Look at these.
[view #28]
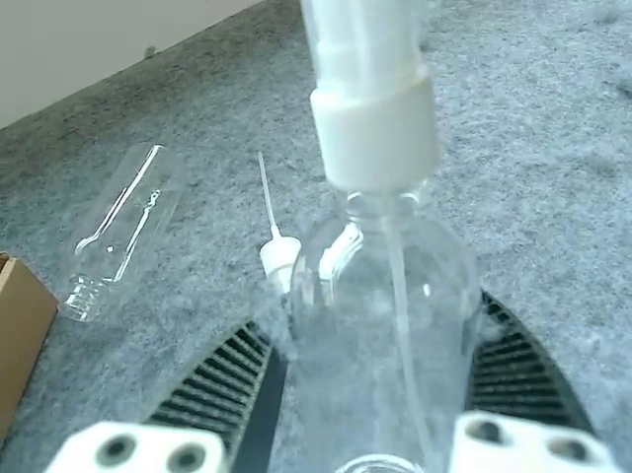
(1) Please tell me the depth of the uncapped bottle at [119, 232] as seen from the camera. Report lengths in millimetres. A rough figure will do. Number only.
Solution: 284
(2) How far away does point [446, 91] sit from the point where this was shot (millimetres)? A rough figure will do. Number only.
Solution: 335
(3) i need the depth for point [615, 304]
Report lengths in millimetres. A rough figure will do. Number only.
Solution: 205
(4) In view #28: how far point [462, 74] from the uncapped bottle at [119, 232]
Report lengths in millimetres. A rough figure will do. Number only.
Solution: 276
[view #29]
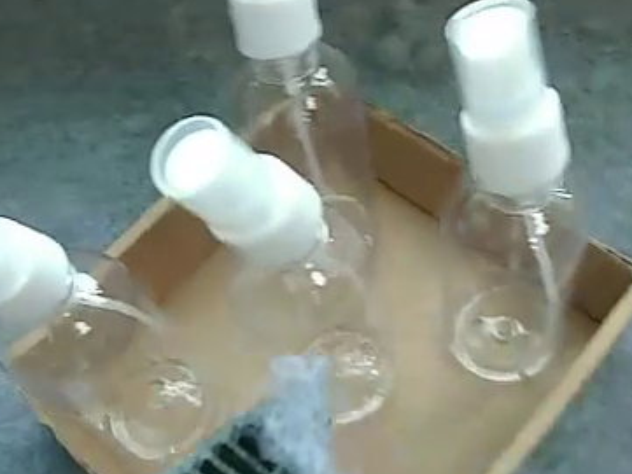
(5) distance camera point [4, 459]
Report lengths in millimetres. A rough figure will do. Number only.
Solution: 293
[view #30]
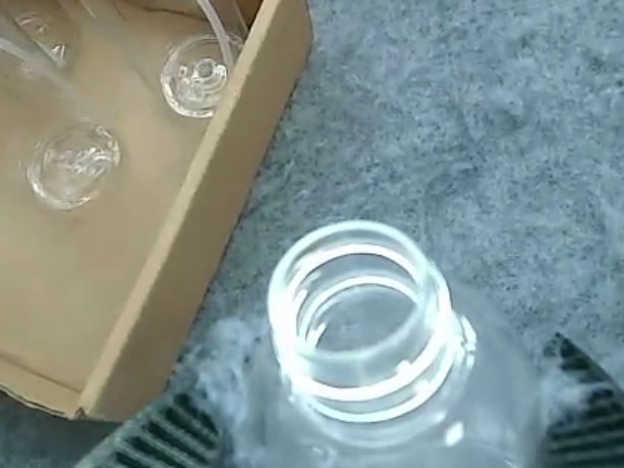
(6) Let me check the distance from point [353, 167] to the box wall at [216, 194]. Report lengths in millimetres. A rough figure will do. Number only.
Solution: 51
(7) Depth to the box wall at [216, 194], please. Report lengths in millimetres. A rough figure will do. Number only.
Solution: 206
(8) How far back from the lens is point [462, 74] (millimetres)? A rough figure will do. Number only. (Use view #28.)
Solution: 347
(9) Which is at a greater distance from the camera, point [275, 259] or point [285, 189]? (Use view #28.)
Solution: point [285, 189]
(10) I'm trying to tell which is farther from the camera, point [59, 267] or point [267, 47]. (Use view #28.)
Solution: point [267, 47]
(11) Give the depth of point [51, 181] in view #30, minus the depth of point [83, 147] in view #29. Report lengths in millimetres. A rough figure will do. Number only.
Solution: -109
